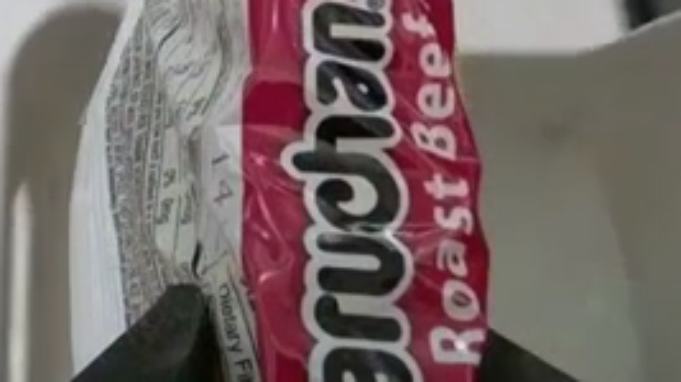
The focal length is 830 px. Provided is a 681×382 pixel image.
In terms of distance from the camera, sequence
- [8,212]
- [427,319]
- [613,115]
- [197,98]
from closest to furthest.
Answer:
[427,319], [197,98], [8,212], [613,115]

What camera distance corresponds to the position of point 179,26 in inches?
4.44

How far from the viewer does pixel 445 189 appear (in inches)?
3.27

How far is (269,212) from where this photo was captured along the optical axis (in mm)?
79

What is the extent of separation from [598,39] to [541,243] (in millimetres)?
85

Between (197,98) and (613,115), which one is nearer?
(197,98)

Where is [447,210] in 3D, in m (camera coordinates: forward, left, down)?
(0.082, -0.010, 0.002)

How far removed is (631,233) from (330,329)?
0.249m

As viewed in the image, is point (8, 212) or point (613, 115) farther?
point (613, 115)

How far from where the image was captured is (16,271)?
233 millimetres

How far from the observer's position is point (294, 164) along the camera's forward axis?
81 millimetres

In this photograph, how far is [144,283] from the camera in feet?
0.381

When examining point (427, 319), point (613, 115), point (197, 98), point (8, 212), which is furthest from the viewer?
point (613, 115)

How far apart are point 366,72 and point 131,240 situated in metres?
0.055

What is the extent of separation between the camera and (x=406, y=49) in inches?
3.45

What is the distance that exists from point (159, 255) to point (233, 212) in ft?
0.100

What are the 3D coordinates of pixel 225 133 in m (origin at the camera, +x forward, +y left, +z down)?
(0.085, 0.012, -0.006)

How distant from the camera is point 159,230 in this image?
0.110m

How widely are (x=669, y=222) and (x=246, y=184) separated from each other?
252mm

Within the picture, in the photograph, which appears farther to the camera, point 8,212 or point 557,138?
point 557,138

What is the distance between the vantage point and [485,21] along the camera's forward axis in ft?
1.029

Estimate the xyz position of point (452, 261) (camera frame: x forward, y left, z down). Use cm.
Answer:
(8.1, -1.0, 0.7)

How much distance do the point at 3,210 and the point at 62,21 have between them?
0.199 ft
